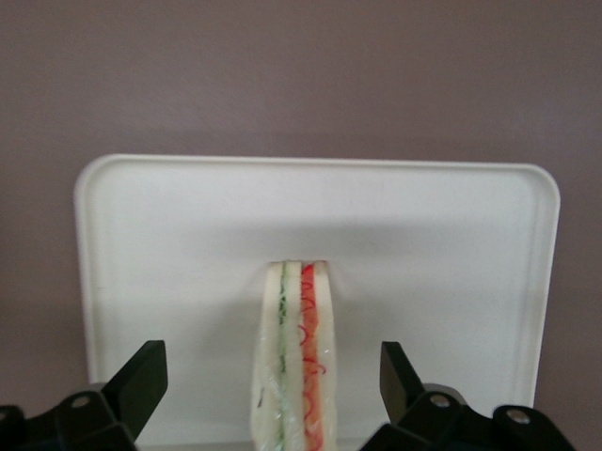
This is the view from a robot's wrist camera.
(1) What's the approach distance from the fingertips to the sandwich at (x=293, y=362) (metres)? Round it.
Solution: 0.05
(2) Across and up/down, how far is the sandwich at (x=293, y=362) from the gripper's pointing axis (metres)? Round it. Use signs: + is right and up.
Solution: [0.01, -0.04]
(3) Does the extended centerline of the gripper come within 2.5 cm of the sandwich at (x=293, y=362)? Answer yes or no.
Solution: No.
